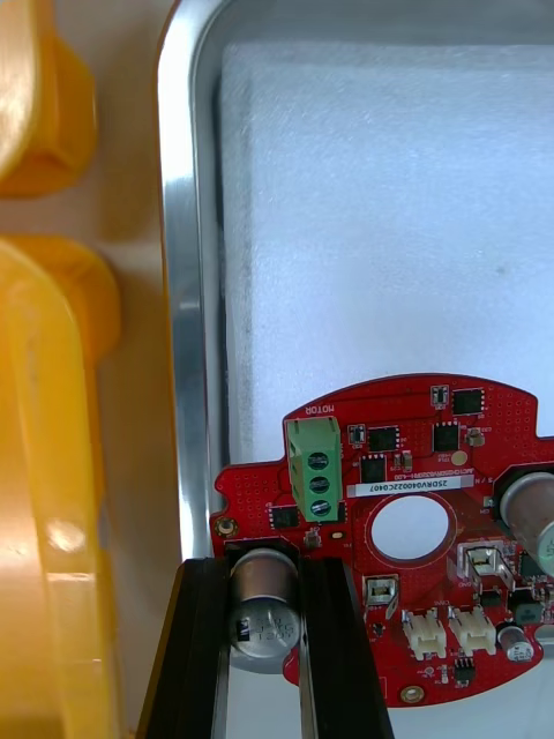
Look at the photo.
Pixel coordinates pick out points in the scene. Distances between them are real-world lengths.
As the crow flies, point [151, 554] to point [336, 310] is 13.5 centimetres.
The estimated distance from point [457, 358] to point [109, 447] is 14.6 centimetres.
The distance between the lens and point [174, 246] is 13.8 centimetres.
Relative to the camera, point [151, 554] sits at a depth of 20.2 centimetres.
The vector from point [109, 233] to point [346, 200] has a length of 8.6 centimetres.
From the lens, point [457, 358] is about 18.3 centimetres away.
